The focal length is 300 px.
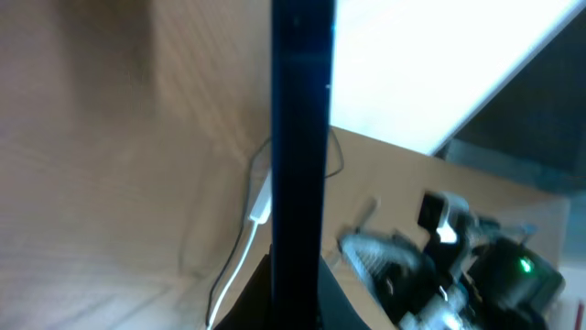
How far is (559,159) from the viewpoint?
81.4 cm

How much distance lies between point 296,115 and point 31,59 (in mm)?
176

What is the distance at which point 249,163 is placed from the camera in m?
0.491

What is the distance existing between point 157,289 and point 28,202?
219 mm

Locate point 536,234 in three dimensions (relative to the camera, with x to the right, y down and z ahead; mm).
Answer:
(695, 199, 850)

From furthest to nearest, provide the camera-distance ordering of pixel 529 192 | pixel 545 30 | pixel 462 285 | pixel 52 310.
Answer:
pixel 529 192, pixel 545 30, pixel 462 285, pixel 52 310

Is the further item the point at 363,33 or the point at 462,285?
the point at 363,33

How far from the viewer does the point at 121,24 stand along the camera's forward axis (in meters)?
0.190

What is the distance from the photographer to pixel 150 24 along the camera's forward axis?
0.212m

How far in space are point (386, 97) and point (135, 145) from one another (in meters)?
0.687

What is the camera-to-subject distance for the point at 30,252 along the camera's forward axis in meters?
0.188

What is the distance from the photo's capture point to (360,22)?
0.578 m

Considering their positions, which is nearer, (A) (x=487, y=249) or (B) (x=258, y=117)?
(A) (x=487, y=249)

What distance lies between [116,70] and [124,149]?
0.062m

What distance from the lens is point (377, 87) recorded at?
0.764 m

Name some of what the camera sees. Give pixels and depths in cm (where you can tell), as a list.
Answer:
- phone (300, 137): 5.0 cm
- white cord (243, 258)

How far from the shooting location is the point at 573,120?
634 mm

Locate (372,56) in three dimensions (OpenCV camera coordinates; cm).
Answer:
(17.1, -24.3, 66.1)
